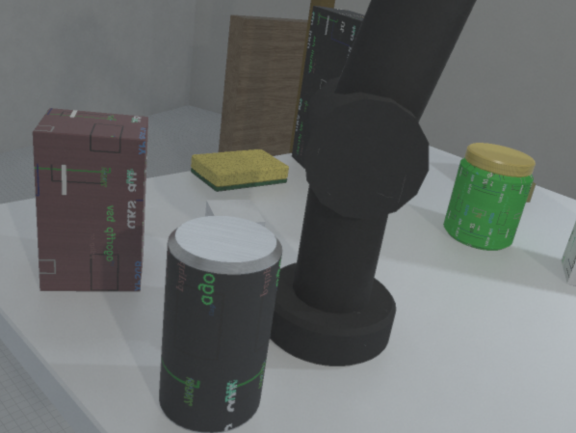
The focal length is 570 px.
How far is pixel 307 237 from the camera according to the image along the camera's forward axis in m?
0.422

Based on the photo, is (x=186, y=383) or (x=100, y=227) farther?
(x=100, y=227)

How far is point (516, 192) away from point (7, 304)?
1.671 ft

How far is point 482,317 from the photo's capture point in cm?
51.7

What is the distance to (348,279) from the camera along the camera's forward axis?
41.8cm

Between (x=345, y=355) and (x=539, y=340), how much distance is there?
19.7 centimetres

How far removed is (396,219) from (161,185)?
292 mm

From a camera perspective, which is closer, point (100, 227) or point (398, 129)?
point (398, 129)

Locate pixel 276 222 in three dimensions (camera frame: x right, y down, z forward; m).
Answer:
(-0.012, 0.007, 0.647)

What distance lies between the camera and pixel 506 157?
2.059ft

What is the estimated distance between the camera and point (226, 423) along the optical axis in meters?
0.349

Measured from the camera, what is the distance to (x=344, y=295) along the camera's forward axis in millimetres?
424

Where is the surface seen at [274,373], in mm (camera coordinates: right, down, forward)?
(-9, 114, 412)

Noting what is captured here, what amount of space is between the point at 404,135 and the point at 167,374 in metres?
0.208

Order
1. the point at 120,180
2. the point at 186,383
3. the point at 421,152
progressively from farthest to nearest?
the point at 120,180 > the point at 421,152 > the point at 186,383

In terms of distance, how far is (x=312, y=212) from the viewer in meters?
0.413

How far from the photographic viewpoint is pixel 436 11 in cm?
33.9
